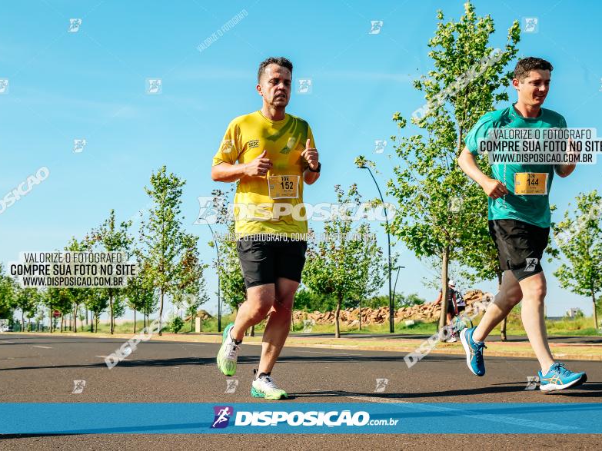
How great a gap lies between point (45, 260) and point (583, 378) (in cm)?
5696

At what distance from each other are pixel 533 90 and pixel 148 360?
8.93 m

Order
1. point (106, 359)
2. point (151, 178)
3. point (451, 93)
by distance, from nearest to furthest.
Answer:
point (106, 359)
point (451, 93)
point (151, 178)

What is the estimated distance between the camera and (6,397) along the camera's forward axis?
232 inches

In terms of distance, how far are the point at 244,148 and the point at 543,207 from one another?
7.78 feet

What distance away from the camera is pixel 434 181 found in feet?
60.2

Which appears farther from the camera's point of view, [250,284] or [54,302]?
[54,302]

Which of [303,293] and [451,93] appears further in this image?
[303,293]

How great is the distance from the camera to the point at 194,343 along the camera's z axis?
2386 cm

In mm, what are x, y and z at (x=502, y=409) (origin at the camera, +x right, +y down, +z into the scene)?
(1354, 1240, 4150)

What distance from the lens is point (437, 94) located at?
1887 cm

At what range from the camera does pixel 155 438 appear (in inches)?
138

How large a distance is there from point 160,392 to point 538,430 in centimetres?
360

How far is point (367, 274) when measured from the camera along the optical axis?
3236 centimetres

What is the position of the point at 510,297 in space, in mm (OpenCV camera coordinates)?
(1709, 589, 5028)

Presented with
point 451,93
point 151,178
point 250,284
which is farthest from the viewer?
point 151,178

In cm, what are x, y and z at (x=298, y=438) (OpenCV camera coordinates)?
(-1, 117, 341)

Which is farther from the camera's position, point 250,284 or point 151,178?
point 151,178

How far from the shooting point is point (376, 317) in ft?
208

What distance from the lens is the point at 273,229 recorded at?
174 inches

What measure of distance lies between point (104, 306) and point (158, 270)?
22.6m

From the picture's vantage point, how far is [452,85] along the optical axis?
18.7m

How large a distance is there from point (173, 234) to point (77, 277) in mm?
20082
